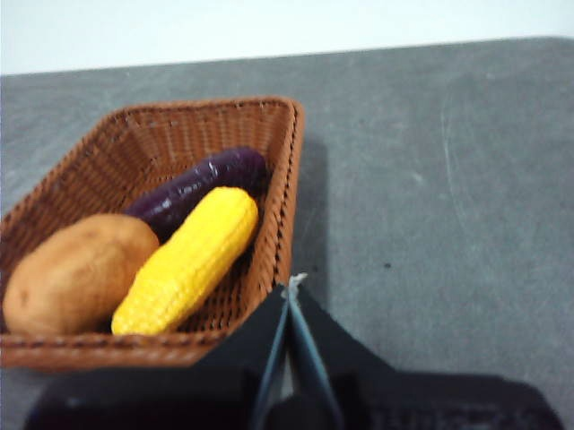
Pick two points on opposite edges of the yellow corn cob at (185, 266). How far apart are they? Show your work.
Real size ≈ 4.1 cm
Edges: (162, 247), (212, 289)
Size in pixels = √((212 − 162)² + (289 − 247)²) = 65 px
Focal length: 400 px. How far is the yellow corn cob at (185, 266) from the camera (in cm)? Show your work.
Depth = focal length × real size ÷ size in pixels = 400 × 4.1 ÷ 65 = 25.2 cm
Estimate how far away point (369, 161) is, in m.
0.41
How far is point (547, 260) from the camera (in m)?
0.29
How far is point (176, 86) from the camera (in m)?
0.63
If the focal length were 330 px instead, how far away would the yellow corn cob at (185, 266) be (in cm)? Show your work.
Depth = focal length × real size ÷ size in pixels = 330 × 4.1 ÷ 65 = 20.8 cm
